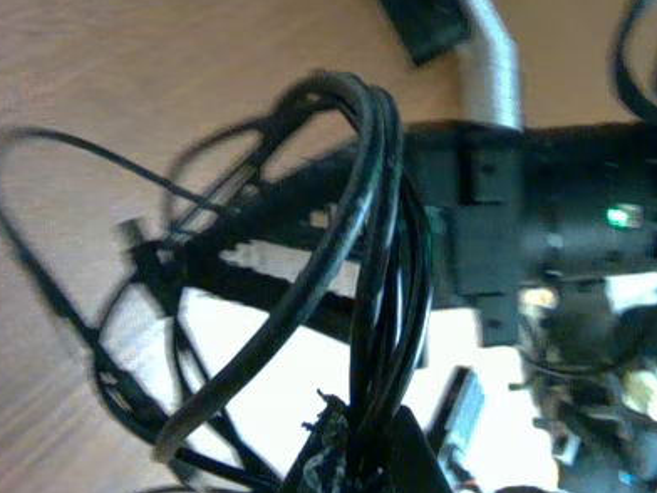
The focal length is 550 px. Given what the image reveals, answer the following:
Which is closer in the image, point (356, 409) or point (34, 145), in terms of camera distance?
point (356, 409)

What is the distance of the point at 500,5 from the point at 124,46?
51.2 cm

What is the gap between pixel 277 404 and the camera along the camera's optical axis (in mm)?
468

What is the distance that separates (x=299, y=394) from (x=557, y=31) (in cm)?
55.7

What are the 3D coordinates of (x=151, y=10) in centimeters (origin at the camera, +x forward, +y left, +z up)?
(42.8, 13.5, 18.1)

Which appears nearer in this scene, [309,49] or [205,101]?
[205,101]

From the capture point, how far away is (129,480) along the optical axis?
370mm

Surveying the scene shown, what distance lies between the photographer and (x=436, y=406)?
63.6 centimetres

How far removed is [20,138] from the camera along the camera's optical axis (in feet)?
1.14

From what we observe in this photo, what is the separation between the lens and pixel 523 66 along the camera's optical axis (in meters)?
0.72

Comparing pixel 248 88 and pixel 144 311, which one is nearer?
pixel 144 311

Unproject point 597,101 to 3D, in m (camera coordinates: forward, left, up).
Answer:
(0.691, -0.359, 0.194)

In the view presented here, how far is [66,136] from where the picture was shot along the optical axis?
368 mm

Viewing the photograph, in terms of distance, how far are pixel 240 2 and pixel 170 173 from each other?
0.19 metres

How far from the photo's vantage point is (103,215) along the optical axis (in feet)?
1.25

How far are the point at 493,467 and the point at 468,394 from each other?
129mm

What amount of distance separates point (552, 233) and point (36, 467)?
0.32 meters

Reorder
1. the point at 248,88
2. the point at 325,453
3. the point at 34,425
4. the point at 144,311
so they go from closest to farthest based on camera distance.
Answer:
1. the point at 325,453
2. the point at 34,425
3. the point at 144,311
4. the point at 248,88

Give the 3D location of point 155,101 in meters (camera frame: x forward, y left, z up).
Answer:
(0.420, 0.129, 0.109)

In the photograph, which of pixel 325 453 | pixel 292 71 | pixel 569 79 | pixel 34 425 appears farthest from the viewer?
pixel 569 79

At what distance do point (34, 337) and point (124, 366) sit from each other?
0.197ft

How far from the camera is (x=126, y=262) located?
0.39m

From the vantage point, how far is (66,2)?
380mm
